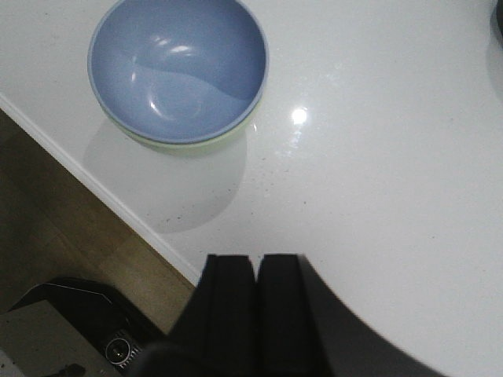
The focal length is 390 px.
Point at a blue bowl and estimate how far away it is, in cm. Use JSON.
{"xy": [177, 67], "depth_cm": 35.2}
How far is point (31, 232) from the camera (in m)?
1.02
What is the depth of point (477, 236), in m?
0.33
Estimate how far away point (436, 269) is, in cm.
31.8
